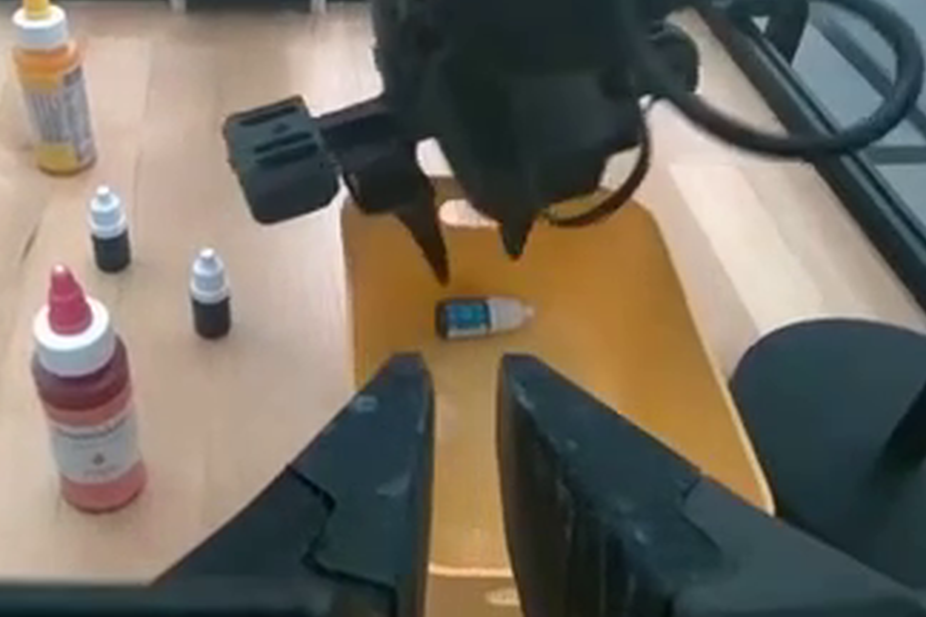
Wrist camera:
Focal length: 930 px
After a quarter turn to the right, which edge would the bottle at pixel [84, 367] be closer to, the bottom or top?
1) bottom
2) top
Answer:
2
Would tapping the bottle at pixel [84, 367] from the left move it closer to the middle of the image?
1) yes
2) no
Answer:
1
